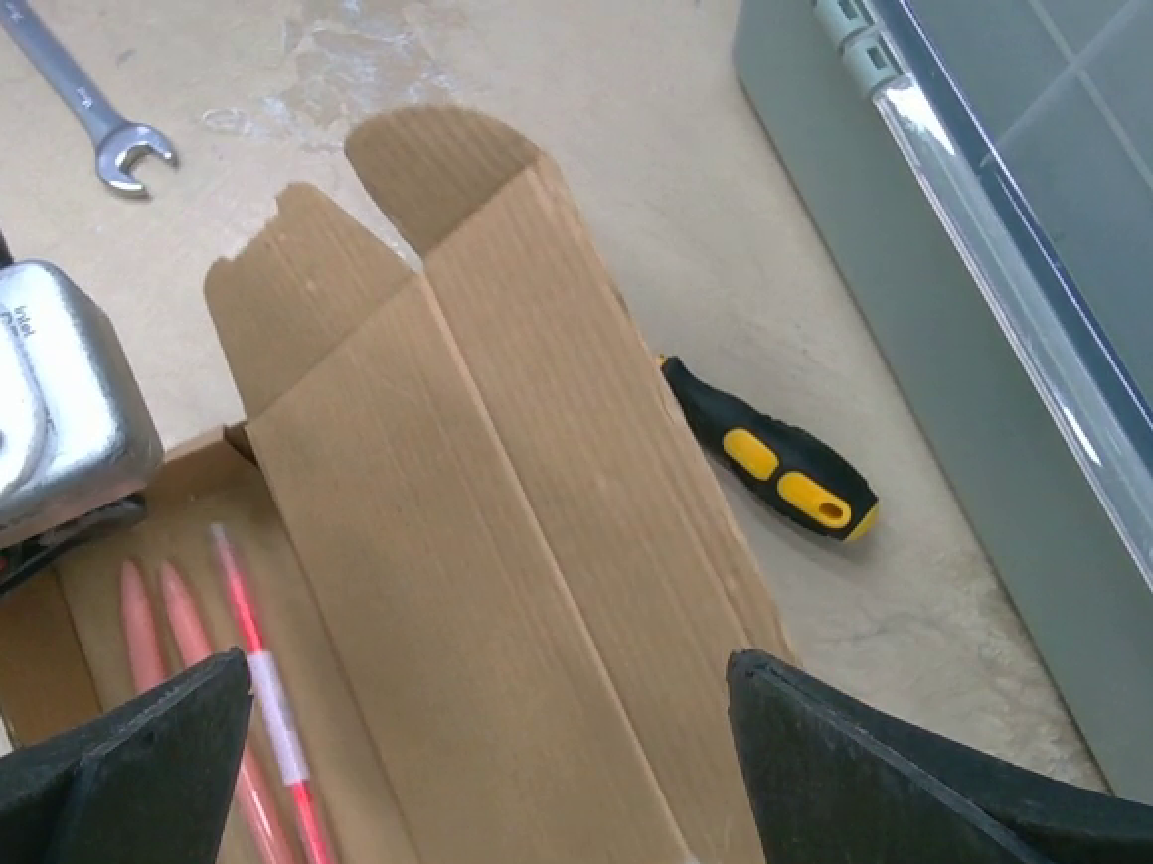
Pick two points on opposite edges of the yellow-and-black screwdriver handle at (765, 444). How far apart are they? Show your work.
Actual size ≈ 2.6 cm
Opposite edges: (741, 480), (780, 422)
Apparent size = √((780 - 741)² + (480 - 422)²) = 70 px
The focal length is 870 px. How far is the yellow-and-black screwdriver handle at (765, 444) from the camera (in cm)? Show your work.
Distance from the camera = focal length · actual size / apparent size = 870 · 2.6 / 70 = 32.3 cm
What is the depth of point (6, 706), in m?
0.284
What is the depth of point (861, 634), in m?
0.332
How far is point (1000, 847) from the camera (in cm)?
6.8
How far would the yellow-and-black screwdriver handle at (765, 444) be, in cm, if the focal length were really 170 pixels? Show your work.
Distance from the camera = focal length · actual size / apparent size = 170 · 2.6 / 70 = 6.3 cm
